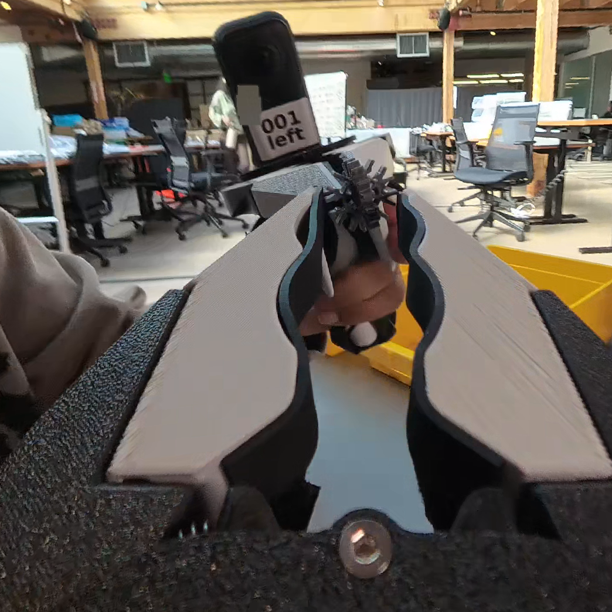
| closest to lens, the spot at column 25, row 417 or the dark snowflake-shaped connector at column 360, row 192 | dark snowflake-shaped connector at column 360, row 192 |
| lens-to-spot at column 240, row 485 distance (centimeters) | 6.6 |
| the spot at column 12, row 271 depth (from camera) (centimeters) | 39.9 |
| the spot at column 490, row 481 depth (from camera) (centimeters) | 6.6 |
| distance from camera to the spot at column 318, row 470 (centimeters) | 44.3 |
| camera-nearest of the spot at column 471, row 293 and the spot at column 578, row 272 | spot at column 471, row 293 |
